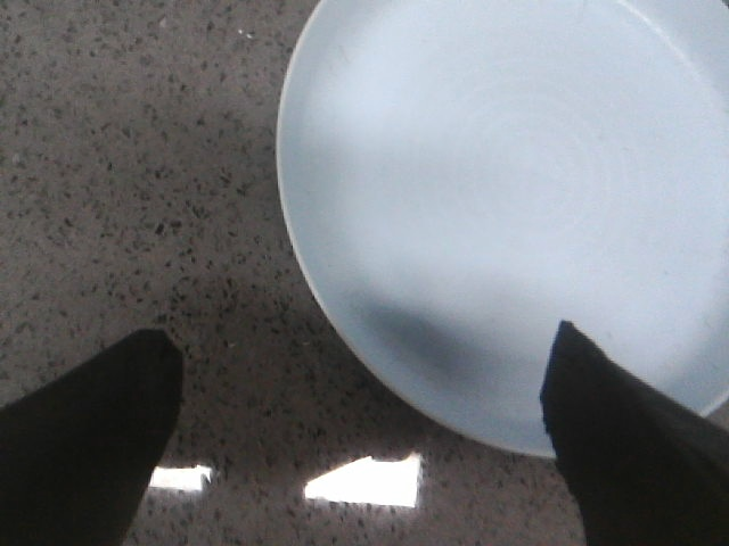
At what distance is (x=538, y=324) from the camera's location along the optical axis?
196 mm

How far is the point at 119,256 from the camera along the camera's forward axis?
0.584 feet

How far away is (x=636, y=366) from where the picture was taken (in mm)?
200

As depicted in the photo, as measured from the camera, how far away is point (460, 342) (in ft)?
0.628

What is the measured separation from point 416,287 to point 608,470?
0.109 m

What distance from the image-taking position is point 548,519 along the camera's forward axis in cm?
18.6

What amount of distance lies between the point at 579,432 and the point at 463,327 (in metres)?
0.098

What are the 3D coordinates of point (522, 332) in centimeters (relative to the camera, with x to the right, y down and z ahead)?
(5.5, 3.0, 19.5)

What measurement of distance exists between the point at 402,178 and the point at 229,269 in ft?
0.221

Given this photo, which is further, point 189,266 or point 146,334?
point 189,266

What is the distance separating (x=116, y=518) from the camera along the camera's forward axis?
0.271 feet

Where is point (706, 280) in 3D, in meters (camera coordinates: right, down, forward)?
(0.127, 0.012, 0.209)

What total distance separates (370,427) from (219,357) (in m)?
0.054

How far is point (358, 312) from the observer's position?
0.176 m

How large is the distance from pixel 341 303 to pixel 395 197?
0.045 meters

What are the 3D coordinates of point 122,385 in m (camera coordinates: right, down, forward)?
(-0.036, 0.021, 0.084)

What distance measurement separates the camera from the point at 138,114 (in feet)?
0.612

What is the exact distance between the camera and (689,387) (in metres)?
0.190

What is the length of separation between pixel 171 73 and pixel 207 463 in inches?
5.04

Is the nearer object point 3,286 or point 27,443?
point 27,443

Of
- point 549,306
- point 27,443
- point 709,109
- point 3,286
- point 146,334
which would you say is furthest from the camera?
point 709,109

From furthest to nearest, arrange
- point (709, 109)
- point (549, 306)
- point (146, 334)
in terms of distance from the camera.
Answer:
point (709, 109) > point (549, 306) > point (146, 334)

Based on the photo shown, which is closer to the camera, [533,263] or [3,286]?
[3,286]
